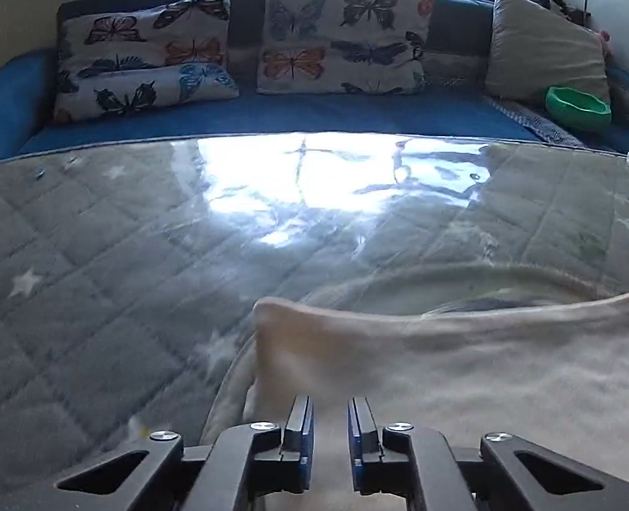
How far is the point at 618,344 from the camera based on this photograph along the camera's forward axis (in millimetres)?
216

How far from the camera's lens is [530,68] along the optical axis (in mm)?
1556

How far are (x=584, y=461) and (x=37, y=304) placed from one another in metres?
0.287

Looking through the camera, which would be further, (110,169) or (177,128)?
(177,128)

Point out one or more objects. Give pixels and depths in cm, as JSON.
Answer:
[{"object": "quilted grey bench", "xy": [21, 295], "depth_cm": 22.3}]

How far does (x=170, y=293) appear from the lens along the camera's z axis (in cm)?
23.3

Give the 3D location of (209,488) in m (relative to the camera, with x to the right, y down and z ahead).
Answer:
(-0.019, 0.041, 0.073)

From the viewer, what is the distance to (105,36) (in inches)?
51.55

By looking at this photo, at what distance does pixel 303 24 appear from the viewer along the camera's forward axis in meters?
1.439

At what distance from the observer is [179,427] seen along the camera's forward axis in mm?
171

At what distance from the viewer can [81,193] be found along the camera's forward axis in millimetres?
309

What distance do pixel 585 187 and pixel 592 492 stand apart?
38.5cm

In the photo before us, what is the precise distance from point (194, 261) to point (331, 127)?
1047 mm

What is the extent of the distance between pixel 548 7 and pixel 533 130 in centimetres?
77.3

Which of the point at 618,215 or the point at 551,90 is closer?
the point at 618,215

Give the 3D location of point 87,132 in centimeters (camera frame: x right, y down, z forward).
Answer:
(-64.6, -36.4, 116.2)

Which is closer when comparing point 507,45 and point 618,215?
point 618,215

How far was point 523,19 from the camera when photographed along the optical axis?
1529mm
